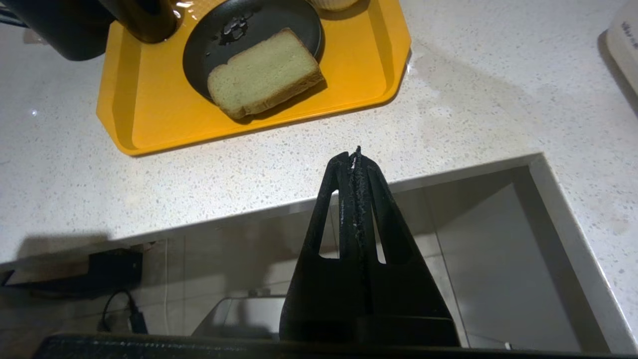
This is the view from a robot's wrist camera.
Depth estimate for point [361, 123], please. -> Its depth is about 39.5 cm.
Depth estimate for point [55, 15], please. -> Its depth is about 44.9 cm.
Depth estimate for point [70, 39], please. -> Its depth is about 48.0 cm.
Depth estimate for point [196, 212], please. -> Its depth is about 38.8 cm.
